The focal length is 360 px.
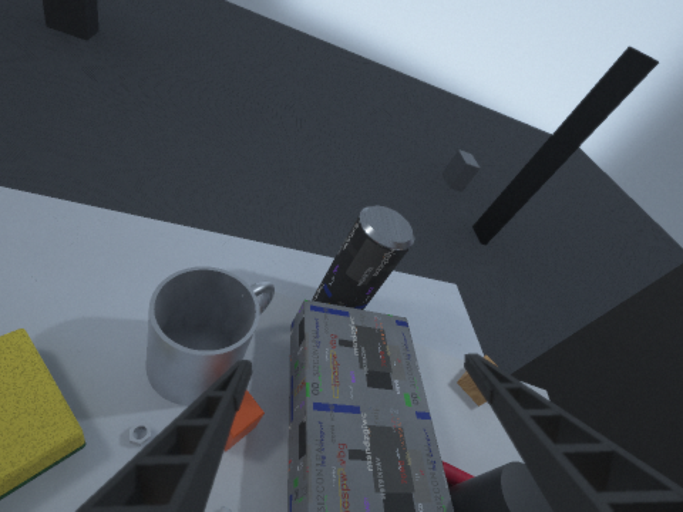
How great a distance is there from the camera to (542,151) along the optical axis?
2.044 metres

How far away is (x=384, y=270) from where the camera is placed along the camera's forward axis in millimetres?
320

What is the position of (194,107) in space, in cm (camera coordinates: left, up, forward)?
(88.2, 88.7, 214.6)

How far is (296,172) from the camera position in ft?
6.883

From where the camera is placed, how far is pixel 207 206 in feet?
5.352

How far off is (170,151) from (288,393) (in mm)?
1799

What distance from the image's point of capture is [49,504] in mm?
214

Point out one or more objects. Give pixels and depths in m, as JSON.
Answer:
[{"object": "nut", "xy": [140, 427], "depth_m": 0.255}, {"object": "mug", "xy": [202, 324], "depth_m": 0.324}, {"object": "cylinder", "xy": [500, 491], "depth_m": 0.242}, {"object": "box", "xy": [359, 417], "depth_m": 0.279}, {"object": "block", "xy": [245, 420], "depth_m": 0.258}, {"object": "can", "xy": [366, 258], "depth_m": 0.310}]

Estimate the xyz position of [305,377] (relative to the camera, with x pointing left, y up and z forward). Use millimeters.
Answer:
(29, -96, 285)

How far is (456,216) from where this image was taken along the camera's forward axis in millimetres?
2483

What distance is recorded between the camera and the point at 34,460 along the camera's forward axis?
20.5 centimetres

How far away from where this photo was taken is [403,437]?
11.10 inches

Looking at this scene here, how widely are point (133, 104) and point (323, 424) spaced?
7.270 ft

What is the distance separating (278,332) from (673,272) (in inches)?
23.64
